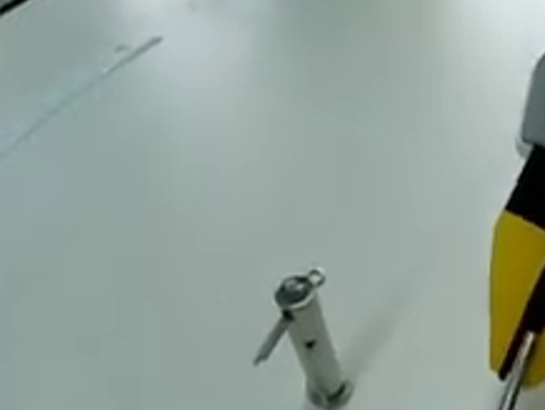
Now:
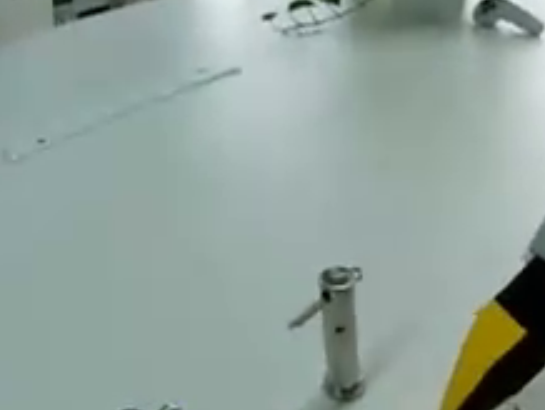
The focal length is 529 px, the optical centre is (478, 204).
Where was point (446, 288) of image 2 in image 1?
[421, 244]
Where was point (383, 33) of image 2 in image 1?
out of view
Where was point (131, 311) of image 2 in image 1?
[94, 342]
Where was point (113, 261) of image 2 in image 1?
[65, 287]
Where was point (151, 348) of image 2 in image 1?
[123, 381]
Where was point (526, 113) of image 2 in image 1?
[471, 27]
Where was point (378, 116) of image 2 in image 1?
[315, 57]
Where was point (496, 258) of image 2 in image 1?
[468, 199]
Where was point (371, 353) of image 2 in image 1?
[354, 337]
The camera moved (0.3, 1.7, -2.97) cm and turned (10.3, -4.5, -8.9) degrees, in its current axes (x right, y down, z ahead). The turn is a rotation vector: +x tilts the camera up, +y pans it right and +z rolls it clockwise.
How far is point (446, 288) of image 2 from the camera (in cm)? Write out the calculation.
Same point in image 1: (421, 244)
Lens distortion: small
Corrected for the turn = (421, 244) rotated by (-10.3, 4.5, 8.9) degrees = (449, 335)
Disparity in y = 335 - 288 = 47 px
Pixels from centre = 335 - 204 = 131 px
Depth = (focal length · move down - pixels from centre · move ahead) / disparity = (529 · 1.7 - 131 · (-2.97)) / 47 = (899.3 - (-389.07)) / 47 = 1288.37 / 47 = 27.4 cm
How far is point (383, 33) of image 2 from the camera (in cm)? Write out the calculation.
Same point in image 1: out of view, so can't triangulate
Depth by eye ≈ 75.1 cm
